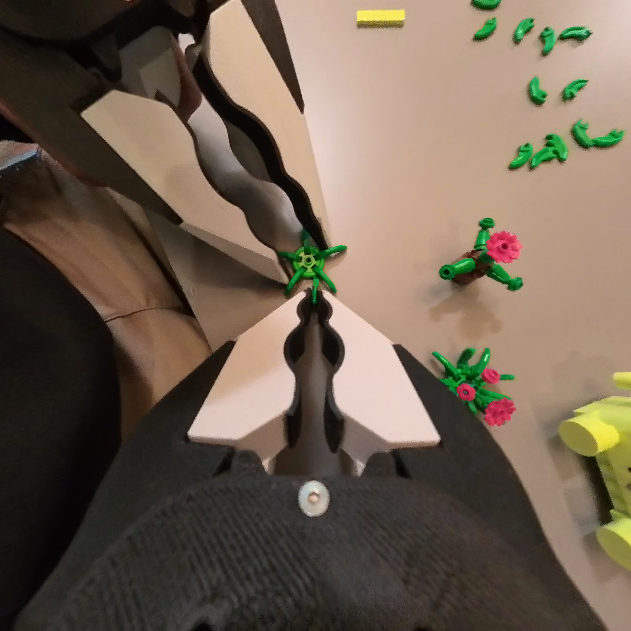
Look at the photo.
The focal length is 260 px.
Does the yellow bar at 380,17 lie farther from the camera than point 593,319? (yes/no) Yes
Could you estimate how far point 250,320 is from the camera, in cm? The camera is 15.5cm from point 250,320.
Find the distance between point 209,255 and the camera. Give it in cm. Close to 16.1cm.
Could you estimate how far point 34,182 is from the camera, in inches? Approximately 8.4in.
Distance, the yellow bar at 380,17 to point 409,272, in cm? That's roughly 17.7cm.
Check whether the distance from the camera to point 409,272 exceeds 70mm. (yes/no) Yes
